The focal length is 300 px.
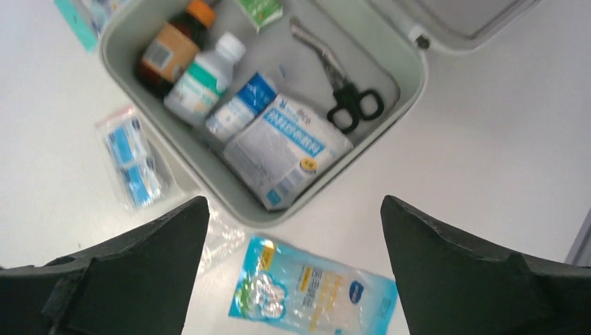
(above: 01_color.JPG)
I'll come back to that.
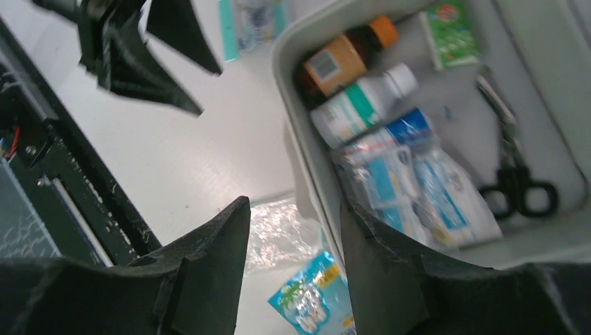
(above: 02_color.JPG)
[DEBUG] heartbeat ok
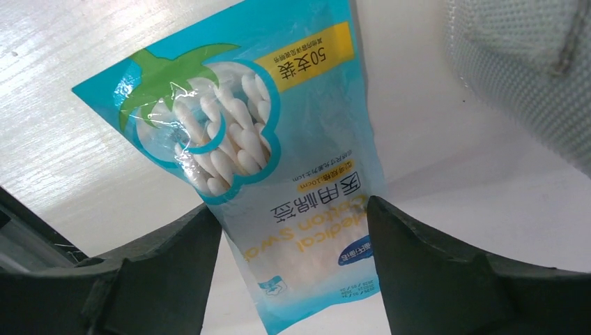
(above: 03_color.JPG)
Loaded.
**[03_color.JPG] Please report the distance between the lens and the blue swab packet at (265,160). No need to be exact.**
11 centimetres

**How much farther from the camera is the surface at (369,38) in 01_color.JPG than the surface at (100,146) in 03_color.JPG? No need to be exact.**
18 centimetres

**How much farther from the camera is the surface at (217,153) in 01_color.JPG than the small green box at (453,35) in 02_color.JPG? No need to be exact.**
7 centimetres

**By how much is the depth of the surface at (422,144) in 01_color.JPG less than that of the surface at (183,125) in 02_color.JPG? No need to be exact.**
7 centimetres

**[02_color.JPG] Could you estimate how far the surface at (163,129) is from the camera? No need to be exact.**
41 centimetres

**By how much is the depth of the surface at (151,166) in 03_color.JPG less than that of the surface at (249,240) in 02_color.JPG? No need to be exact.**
23 centimetres

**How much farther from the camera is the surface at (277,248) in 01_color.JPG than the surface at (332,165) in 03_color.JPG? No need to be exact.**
22 centimetres

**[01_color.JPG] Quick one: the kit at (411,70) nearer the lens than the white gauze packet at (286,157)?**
yep

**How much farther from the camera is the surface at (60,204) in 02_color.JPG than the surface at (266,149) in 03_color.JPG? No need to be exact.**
36 centimetres

